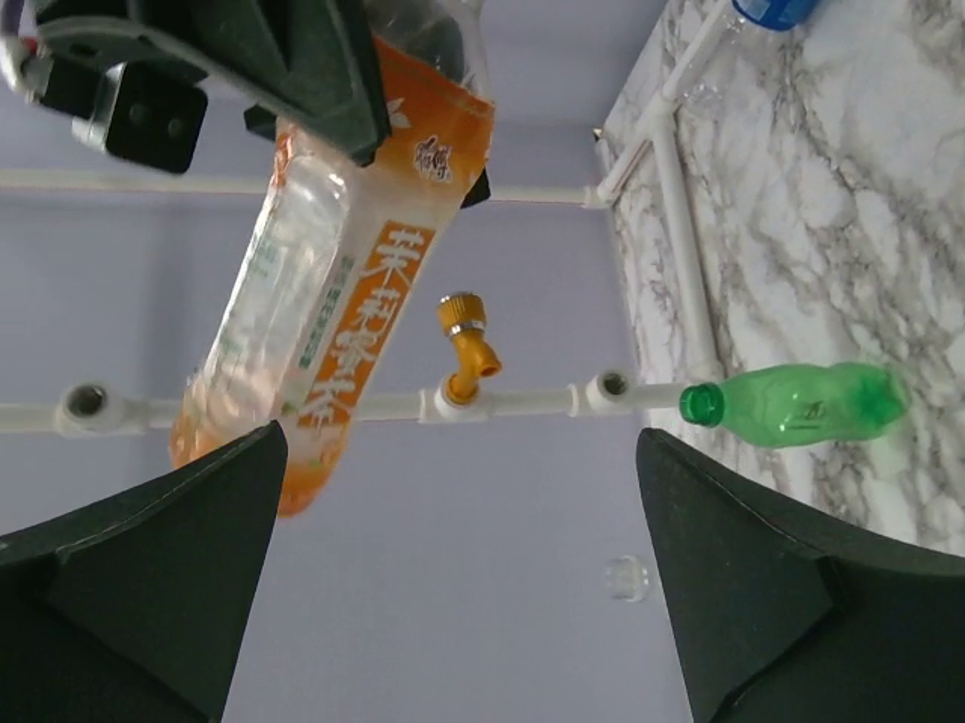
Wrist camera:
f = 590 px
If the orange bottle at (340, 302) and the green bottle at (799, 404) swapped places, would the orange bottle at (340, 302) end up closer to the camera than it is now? no
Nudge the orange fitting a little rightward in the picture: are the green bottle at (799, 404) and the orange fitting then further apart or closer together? closer together
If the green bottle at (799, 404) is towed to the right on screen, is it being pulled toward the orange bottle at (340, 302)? no
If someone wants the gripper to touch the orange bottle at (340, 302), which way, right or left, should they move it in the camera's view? left
